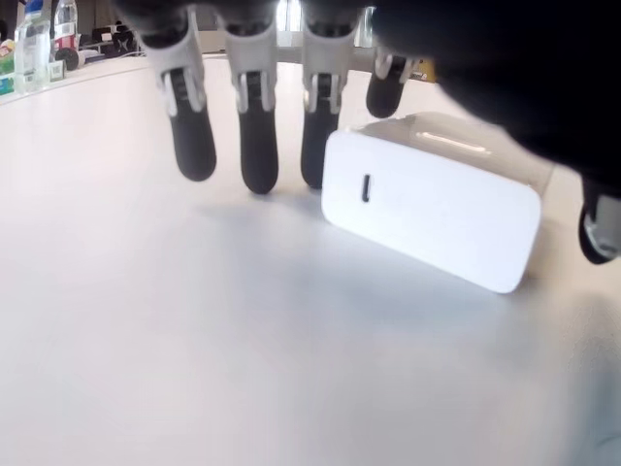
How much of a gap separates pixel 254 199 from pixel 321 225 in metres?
0.03

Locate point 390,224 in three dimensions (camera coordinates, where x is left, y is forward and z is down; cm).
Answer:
(-2.5, 12.1, -0.5)

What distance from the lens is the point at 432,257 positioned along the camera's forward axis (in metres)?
0.12

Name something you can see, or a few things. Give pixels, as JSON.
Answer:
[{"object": "charger", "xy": [431, 209]}]

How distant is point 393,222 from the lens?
0.395ft

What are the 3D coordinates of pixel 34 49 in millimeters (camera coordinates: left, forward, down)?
(421, 435, -293)

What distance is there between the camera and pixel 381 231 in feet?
0.41

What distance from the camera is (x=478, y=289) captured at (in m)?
0.11

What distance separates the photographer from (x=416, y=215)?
0.11 meters

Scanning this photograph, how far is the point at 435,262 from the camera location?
0.388 feet

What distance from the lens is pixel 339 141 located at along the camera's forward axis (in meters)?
0.11

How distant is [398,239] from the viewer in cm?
12.4
